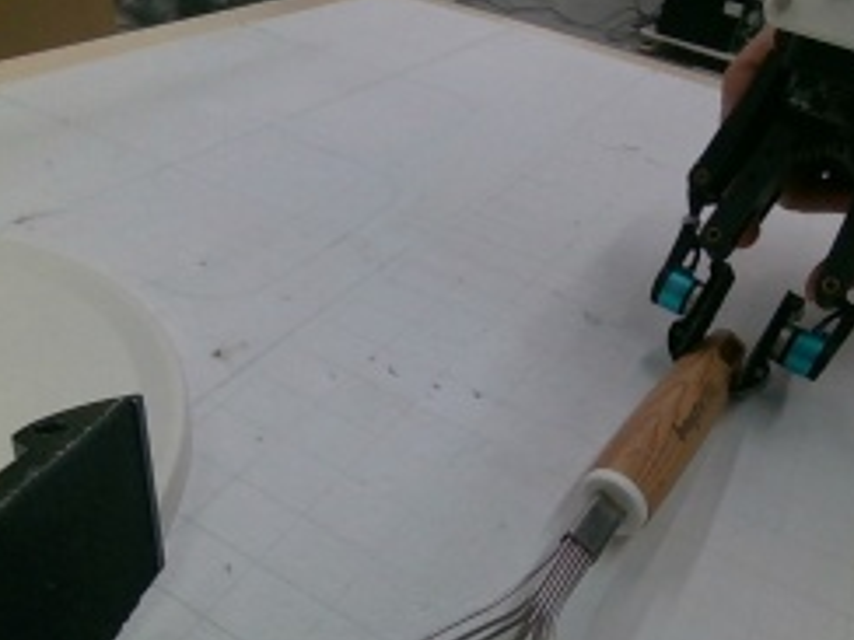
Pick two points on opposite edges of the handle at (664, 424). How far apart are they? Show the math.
Real span ~ 2.2 cm
Endpoints: (640, 407), (698, 447)
Apparent span = sqrt((698 - 640)**2 + (447 - 407)**2) = 70 px
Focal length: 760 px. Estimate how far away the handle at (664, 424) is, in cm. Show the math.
Distance = focal length * real span / apparent span = 760 * 2.2 / 70 = 23.9 cm
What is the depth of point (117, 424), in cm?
8.3
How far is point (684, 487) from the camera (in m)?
0.242
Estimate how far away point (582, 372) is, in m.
0.282
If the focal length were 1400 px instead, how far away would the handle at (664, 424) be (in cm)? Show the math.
Distance = focal length * real span / apparent span = 1400 * 2.2 / 70 = 44.0 cm
